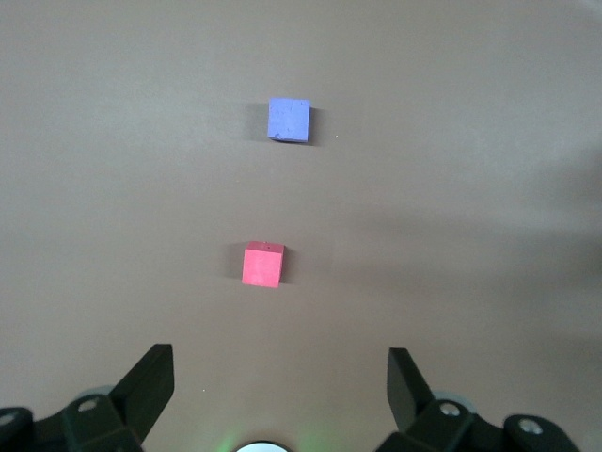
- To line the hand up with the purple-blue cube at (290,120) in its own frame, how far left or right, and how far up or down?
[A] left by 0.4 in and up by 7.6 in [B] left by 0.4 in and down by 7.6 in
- A
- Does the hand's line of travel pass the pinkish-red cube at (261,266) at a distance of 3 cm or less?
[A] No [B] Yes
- A
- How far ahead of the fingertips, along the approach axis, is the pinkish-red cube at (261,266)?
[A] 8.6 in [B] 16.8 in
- B
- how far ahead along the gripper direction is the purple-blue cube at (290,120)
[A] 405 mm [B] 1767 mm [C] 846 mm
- A
